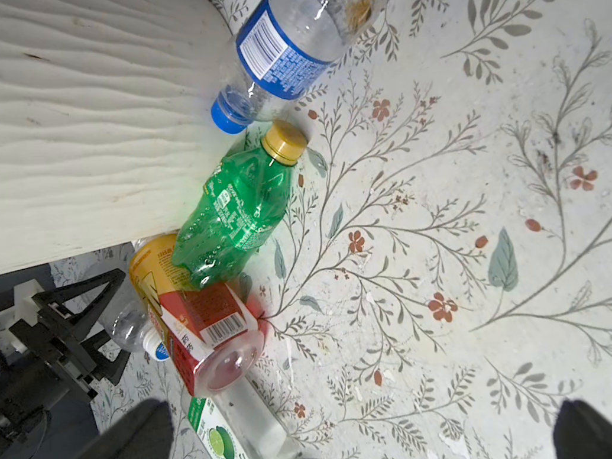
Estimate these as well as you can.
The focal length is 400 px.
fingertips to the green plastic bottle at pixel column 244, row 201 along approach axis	0.211 metres.
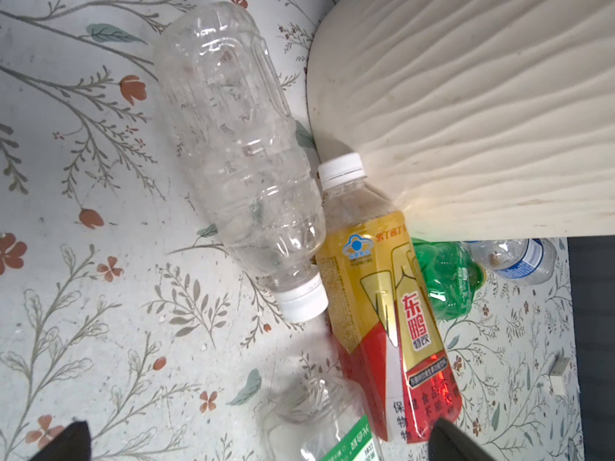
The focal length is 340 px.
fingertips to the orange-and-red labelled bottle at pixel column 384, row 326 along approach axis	0.110 metres.
